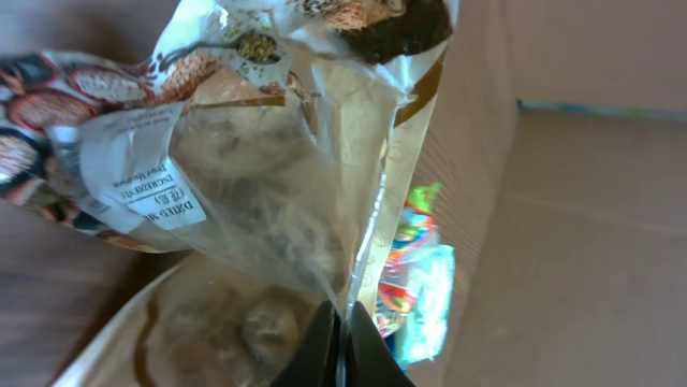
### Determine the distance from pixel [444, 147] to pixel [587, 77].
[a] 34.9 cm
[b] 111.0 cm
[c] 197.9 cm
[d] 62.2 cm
[a]

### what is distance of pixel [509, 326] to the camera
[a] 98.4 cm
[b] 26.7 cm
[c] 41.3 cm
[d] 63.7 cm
[d]

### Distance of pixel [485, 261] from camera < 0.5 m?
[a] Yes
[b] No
[b]

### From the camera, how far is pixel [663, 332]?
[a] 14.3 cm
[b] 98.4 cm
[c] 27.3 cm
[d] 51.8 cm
[d]

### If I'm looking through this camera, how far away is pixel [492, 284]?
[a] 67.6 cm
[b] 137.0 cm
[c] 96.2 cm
[a]

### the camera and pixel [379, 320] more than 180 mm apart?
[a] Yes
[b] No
[a]

